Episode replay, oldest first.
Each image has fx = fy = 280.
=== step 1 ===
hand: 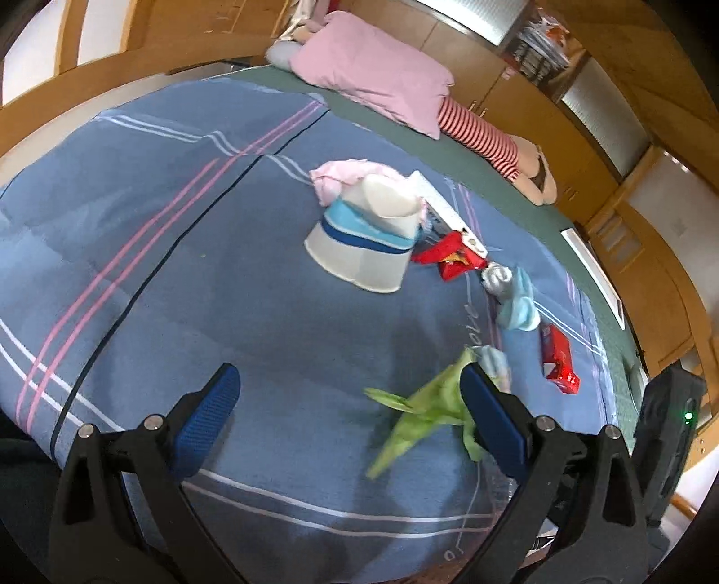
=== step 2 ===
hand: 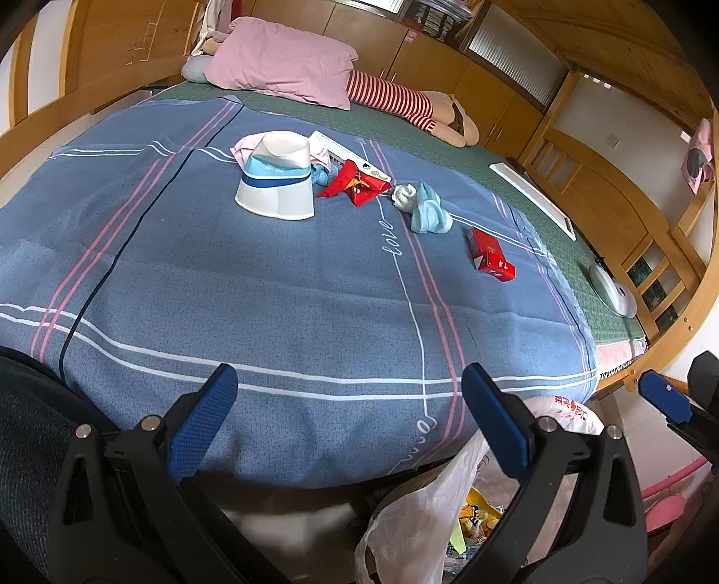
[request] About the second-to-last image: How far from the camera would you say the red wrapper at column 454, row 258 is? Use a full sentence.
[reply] The camera sees the red wrapper at column 454, row 258 at a depth of 271 millimetres.
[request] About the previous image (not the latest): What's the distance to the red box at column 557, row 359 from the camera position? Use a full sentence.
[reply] In camera coordinates, the red box at column 557, row 359 has a depth of 277 millimetres.
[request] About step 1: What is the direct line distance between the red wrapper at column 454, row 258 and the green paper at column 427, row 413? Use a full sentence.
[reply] Going straight from the red wrapper at column 454, row 258 to the green paper at column 427, row 413 covers 171 millimetres.
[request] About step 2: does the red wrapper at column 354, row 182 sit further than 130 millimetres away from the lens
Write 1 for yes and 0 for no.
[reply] 1
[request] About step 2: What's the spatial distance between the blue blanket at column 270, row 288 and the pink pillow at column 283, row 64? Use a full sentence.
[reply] The distance of the blue blanket at column 270, row 288 from the pink pillow at column 283, row 64 is about 843 millimetres.
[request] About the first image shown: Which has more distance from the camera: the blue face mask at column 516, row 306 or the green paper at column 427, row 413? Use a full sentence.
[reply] Between the green paper at column 427, row 413 and the blue face mask at column 516, row 306, the object deeper in the scene is the blue face mask.
